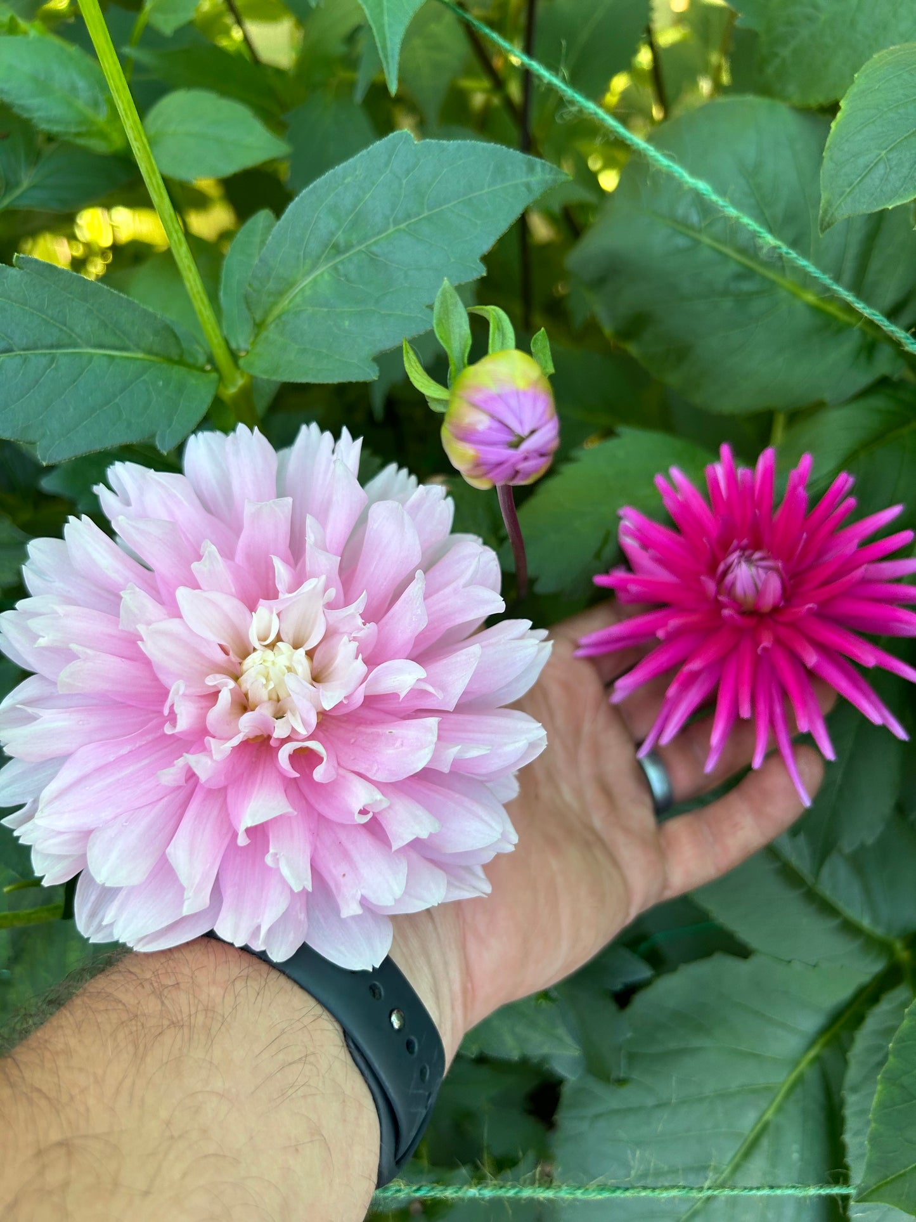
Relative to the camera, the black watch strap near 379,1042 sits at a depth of 37.6 centimeters.
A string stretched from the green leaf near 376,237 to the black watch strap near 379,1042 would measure 22.5 centimeters.
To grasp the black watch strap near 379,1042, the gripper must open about 2.4 centimeters.
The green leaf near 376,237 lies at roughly 36.7 centimeters from the camera.
